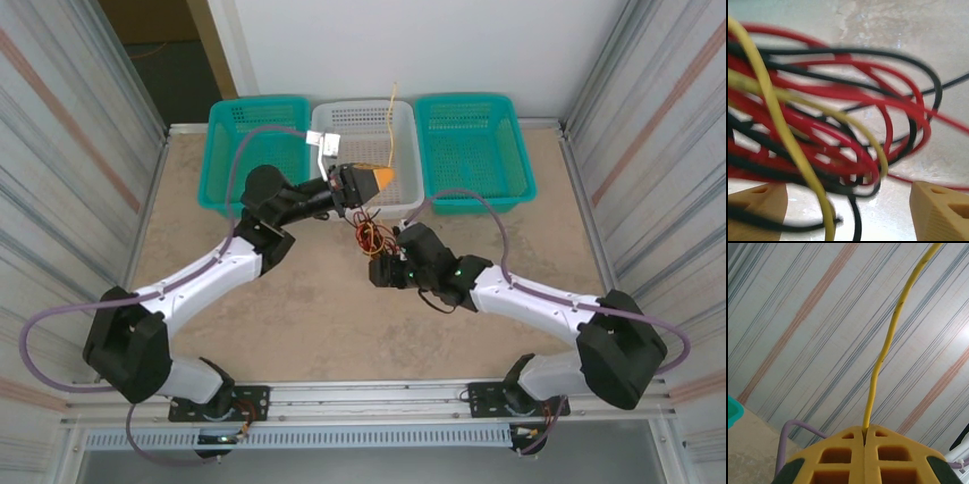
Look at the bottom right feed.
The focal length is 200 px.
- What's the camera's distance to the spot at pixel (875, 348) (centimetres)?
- 66.5 cm
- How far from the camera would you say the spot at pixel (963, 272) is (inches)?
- 23.9 in
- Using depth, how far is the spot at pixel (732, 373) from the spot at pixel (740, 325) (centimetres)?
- 17.5 cm
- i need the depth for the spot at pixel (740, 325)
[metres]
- 0.690 m
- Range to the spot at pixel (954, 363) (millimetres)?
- 647 mm
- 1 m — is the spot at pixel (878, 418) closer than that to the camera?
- yes
